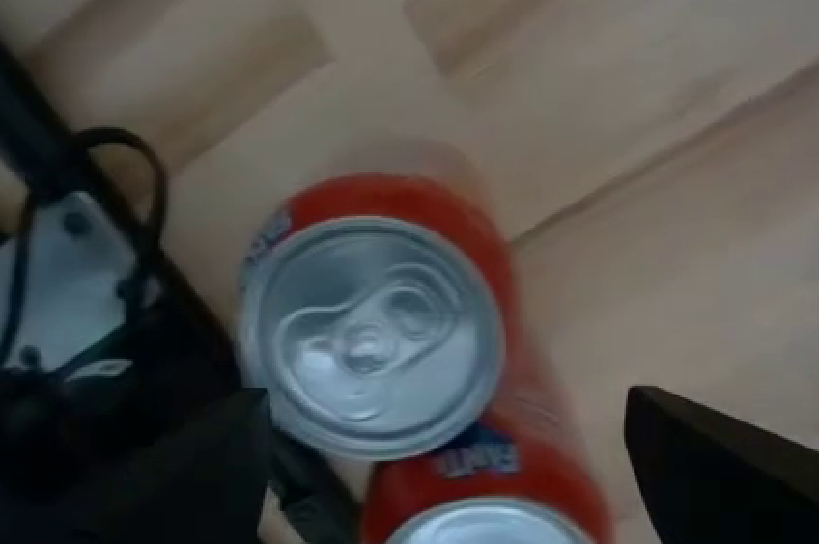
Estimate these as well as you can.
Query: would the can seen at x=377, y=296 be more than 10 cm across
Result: No.
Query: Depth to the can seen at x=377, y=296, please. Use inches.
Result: Somewhere near 5.1 in.
